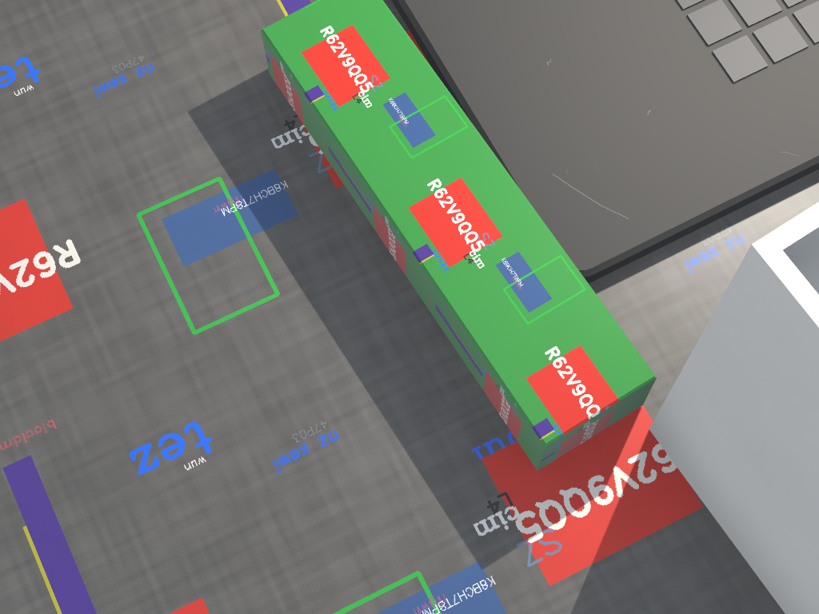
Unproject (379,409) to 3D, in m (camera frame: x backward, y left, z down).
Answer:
(-0.513, 0.011, 0.038)

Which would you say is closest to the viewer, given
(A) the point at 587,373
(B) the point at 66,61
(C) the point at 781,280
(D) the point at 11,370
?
(C) the point at 781,280

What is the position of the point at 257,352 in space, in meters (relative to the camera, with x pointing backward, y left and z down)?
(-0.521, 0.057, 0.017)

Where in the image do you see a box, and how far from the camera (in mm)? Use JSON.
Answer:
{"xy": [457, 225], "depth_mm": 501}

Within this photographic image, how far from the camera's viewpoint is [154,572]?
0.49 m

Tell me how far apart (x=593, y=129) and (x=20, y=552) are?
26.7cm

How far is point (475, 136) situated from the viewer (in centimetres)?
51.4

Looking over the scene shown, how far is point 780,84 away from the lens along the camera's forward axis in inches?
21.52

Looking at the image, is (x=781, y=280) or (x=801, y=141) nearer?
(x=781, y=280)

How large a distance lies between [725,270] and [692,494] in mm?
90

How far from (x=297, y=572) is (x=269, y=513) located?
0.02 metres

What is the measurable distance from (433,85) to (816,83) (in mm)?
153

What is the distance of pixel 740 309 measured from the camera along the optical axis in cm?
37.8

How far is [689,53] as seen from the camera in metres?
0.55

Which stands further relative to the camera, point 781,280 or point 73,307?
point 73,307

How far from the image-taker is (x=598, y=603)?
487mm

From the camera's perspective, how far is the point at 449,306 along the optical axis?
0.49 metres

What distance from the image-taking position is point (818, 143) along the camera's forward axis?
1.762 ft
